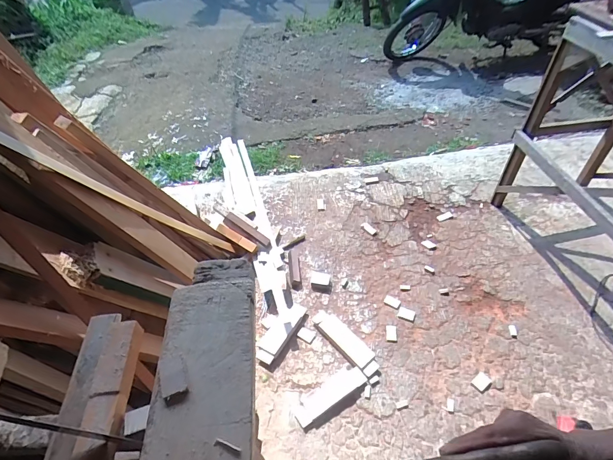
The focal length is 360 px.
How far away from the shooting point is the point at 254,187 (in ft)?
6.069

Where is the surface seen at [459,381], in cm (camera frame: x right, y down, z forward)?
(49.5, 48.9, 116.0)

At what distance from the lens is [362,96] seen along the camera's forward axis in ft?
9.011

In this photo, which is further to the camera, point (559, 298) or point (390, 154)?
point (390, 154)

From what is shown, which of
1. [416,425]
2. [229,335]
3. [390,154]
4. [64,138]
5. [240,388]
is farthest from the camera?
[390,154]

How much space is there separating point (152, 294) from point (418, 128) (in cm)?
187.6

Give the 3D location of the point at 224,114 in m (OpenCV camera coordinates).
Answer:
(-0.578, -0.812, 2.518)

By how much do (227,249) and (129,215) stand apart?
47.2cm

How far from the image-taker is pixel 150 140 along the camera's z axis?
2355 mm

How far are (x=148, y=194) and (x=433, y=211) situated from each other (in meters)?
1.222

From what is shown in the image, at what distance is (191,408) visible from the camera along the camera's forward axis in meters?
0.480

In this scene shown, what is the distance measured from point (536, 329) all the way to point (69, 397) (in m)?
1.369

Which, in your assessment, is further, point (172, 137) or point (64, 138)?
point (172, 137)

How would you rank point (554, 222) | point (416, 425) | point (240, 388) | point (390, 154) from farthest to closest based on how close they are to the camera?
point (390, 154) > point (554, 222) > point (416, 425) > point (240, 388)

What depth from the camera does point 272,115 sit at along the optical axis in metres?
2.554

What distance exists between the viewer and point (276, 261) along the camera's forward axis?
4.695 ft

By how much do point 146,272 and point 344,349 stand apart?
0.693 m

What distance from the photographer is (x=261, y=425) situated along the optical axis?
1100 millimetres

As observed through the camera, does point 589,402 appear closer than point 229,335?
No

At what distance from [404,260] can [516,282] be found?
1.391 feet

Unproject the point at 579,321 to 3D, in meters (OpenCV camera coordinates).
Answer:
(0.960, 0.323, 1.262)

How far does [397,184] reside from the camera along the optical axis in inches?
70.66

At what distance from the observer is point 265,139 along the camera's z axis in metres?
2.277
